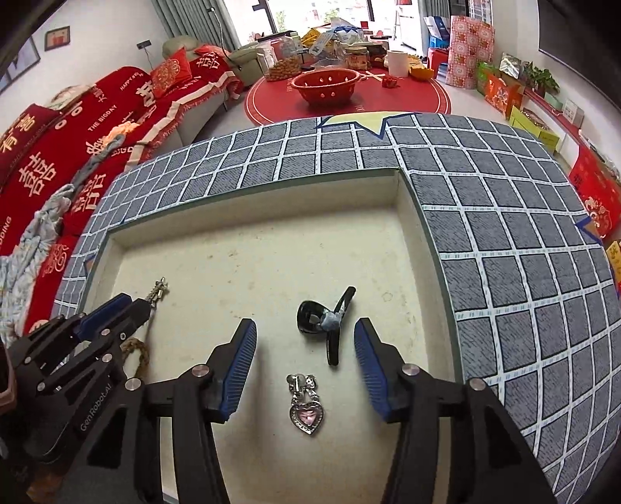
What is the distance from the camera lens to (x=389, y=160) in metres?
0.196

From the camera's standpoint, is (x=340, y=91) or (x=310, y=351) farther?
(x=340, y=91)

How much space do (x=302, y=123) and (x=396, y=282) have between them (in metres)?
0.231

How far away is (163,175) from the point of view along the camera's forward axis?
0.947 feet

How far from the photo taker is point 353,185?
15.2 centimetres

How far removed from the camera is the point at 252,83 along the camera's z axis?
1740mm

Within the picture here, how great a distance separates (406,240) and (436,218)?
3.6 centimetres

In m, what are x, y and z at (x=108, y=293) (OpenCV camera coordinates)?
(-0.206, 0.030, 0.188)

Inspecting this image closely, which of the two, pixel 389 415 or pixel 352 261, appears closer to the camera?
pixel 389 415

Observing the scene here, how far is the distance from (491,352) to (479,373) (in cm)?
1.5

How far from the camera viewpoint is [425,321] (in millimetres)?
121

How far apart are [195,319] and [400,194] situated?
16.6cm

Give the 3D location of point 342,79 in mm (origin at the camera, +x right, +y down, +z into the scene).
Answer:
(106, -514, 509)

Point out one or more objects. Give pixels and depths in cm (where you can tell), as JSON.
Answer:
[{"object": "shallow cream tray", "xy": [404, 202], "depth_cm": 14.3}, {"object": "braided rope bracelet", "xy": [136, 353]}, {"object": "black hair clip", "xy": [326, 318], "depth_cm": 11.7}, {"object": "silver heart pendant", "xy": [307, 411], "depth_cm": 10.8}, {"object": "grey checked cloth", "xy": [505, 233], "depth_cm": 13.5}]

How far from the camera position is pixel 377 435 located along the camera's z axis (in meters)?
0.097

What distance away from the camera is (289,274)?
156 mm

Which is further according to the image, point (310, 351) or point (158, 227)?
point (158, 227)

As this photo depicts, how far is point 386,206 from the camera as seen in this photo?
0.162m
